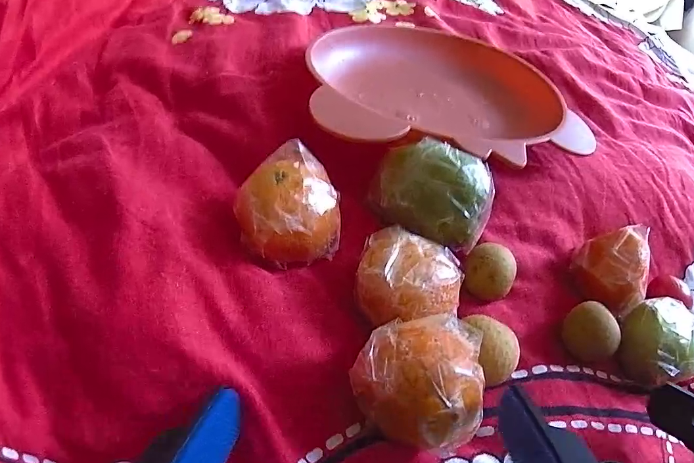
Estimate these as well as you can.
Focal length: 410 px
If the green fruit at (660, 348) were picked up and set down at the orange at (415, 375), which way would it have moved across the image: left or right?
left

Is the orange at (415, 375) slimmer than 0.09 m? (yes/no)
yes

